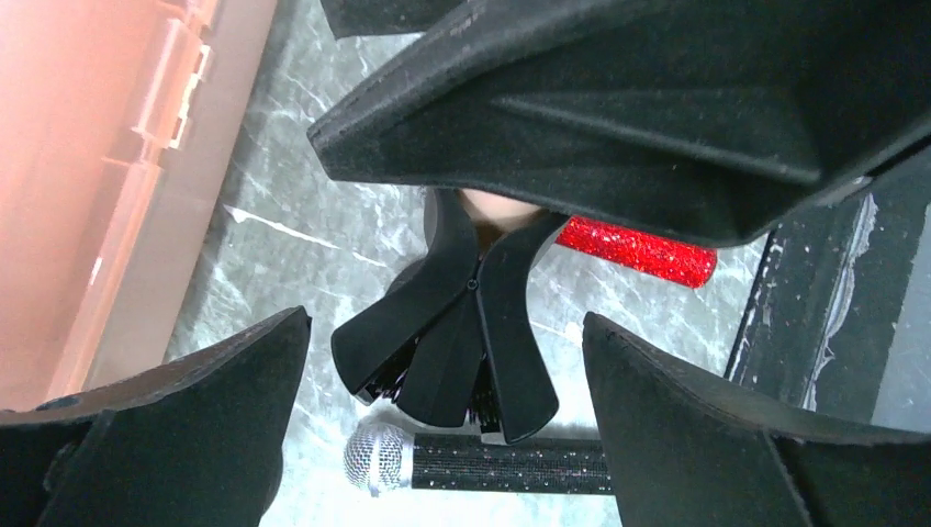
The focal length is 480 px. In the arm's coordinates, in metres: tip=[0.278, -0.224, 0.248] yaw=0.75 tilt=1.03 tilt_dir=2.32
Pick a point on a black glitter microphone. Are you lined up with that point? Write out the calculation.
Black glitter microphone: at (392, 460)
Going straight down, the gripper lands at: (455, 328)
Error right in the image ≈ -0.042 m
Error up in the image ≈ -0.092 m
Image right, in the arm's axes = (cos(yaw), sin(yaw)) = (cos(0.75), sin(0.75)) = (0.732, 0.682)
Image up, in the arm's axes = (-sin(yaw), cos(yaw)) = (-0.682, 0.732)
Move = error right · image right + error up · image up = -0.042 · (0.732, 0.682) + (-0.092) · (-0.682, 0.732) = (0.032, -0.096) m
Target = tip + move = (0.278, -0.224) + (0.032, -0.096) = (0.310, -0.320) m
Distance to move = √(0.032² + (-0.096)²) = 0.101 m
Lined up (within 0.02 m)? 0.101 ≥ 0.02, so no
